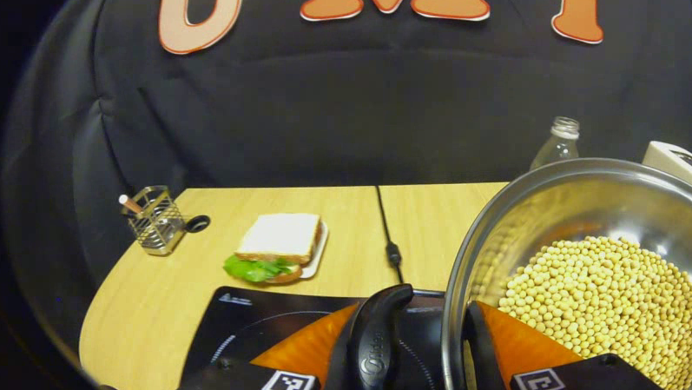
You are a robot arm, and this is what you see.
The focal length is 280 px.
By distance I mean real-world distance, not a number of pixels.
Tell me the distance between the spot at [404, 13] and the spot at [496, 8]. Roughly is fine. around 0.17 meters
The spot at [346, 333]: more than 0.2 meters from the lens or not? no
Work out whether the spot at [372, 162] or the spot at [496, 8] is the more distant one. the spot at [372, 162]
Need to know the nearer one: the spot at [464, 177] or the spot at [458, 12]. the spot at [458, 12]
